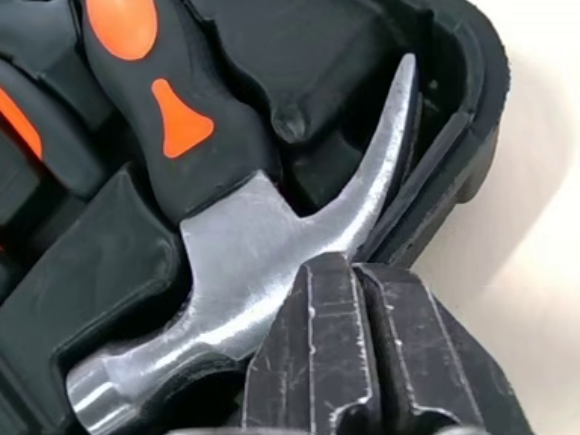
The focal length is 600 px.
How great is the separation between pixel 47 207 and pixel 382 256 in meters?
0.098

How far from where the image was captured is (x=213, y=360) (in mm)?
112

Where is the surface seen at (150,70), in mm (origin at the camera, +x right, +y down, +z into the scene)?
(-34, -36, 149)

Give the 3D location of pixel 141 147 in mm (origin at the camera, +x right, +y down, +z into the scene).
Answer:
(-38, -18, 157)

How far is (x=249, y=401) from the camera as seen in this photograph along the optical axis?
0.064 metres

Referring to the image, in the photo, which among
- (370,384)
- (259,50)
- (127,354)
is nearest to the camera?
(370,384)

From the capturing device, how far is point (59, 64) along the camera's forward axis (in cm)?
16.9

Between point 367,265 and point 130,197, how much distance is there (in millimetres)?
72

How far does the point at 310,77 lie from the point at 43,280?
7.9cm

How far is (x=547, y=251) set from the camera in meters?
0.127

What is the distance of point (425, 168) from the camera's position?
11.1cm

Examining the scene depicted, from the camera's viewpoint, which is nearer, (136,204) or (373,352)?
(373,352)

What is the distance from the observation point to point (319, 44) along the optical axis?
140 mm

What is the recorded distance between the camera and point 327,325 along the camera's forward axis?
7.1 cm

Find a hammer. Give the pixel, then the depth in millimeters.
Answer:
[228, 256], 118 millimeters

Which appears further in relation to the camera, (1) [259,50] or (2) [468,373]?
(1) [259,50]

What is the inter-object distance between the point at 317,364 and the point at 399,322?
1.3 centimetres

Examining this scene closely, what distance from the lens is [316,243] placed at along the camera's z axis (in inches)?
4.43
